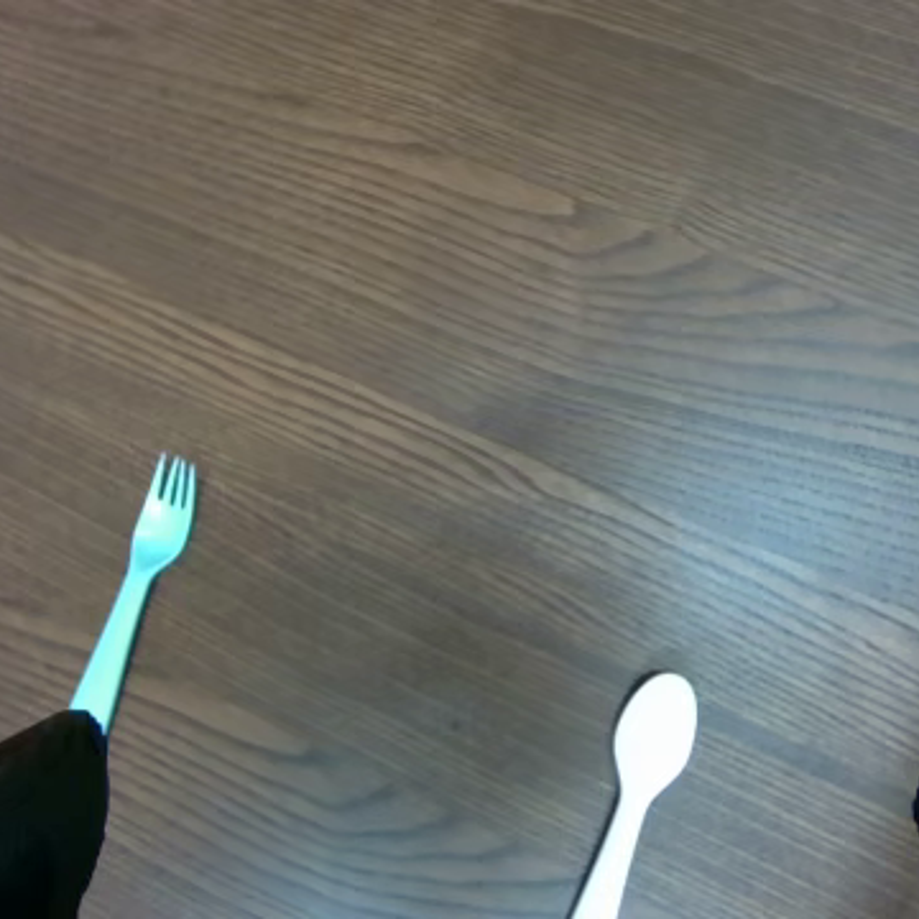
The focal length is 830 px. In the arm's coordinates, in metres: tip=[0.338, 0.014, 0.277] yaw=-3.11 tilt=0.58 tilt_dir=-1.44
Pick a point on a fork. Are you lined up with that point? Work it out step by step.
Fork: pixel (169, 501)
Going straight down, the gripper lands at: (557, 611)
Gap right in the picture ~ -0.183 m
Gap up in the picture ~ 0.048 m
Picture right, in the arm's axes = (cos(yaw), sin(yaw)) = (cos(-3.11), sin(-3.11)) = (-1.000, -0.032)
Picture up, in the arm's axes = (-sin(yaw), cos(yaw)) = (0.032, -1.000)
Move = gap right * picture right + gap up * picture up = -0.183 * (-1.000, -0.032) + 0.048 * (0.032, -1.000) = (0.185, -0.042) m
New position = tip + move = (0.338, 0.014) + (0.185, -0.042) = (0.523, -0.028) m
Distance to move = sqrt(0.185**2 + (-0.042)**2) = 0.190 m
Lined up (within 0.02 m)? 0.190 >= 0.02, so no
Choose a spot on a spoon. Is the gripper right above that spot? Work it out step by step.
Spoon: pixel (662, 710)
Going straight down, the gripper lands at: (557, 611)
Gap right in the picture ~ 0.046 m
Gap up in the picture ~ -0.042 m
Picture right, in the arm's axes = (cos(yaw), sin(yaw)) = (cos(-3.11), sin(-3.11)) = (-1.000, -0.032)
Picture up, in the arm's axes = (-sin(yaw), cos(yaw)) = (0.032, -1.000)
Move = gap right * picture right + gap up * picture up = 0.046 * (-1.000, -0.032) + (-0.042) * (0.032, -1.000) = (-0.047, 0.041) m
New position = tip + move = (0.338, 0.014) + (-0.047, 0.041) = (0.291, 0.055) m
Distance to move = sqrt((-0.047)**2 + 0.041**2) = 0.062 m
Lined up (within 0.02 m)? 0.062 >= 0.02, so no
